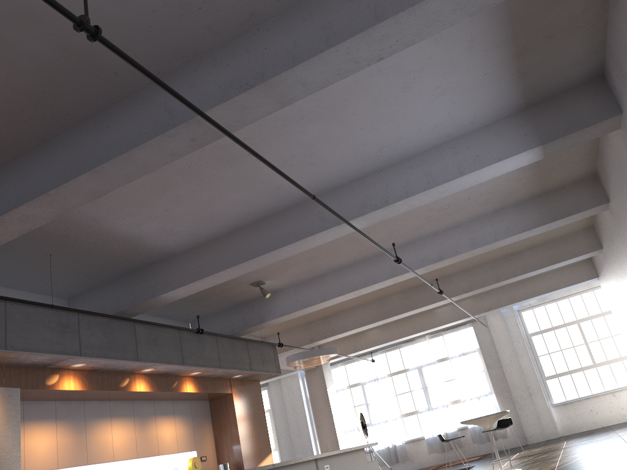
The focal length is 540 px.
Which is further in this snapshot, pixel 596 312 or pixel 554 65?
pixel 596 312

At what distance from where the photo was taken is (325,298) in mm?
9798

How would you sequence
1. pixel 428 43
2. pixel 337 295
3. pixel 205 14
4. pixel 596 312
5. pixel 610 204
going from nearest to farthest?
pixel 205 14
pixel 428 43
pixel 610 204
pixel 337 295
pixel 596 312

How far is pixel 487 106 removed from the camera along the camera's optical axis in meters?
5.93

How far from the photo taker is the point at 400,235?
29.5 ft

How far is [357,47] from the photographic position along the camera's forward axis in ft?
12.7

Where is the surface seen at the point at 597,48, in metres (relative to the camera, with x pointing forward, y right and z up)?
(5.39, 2.59, 1.98)

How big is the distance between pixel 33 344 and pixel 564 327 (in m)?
14.3

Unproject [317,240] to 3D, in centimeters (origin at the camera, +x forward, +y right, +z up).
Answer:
(702, -25, 9)

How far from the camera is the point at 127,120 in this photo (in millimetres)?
4471

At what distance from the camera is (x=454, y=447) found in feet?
52.7

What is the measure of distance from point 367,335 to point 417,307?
365 cm

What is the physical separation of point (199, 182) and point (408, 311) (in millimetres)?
7178

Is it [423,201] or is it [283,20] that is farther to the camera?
[423,201]

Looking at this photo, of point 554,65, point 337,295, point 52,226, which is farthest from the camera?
point 337,295

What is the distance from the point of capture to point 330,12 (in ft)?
12.8

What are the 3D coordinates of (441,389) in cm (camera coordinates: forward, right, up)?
(1683, 325, -443)

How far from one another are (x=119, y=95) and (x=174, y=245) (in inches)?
125

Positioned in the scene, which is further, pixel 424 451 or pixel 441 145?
pixel 424 451

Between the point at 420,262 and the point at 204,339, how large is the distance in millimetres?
3939

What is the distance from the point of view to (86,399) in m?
7.89

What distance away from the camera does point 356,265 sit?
971cm

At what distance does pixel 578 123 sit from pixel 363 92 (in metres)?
2.45
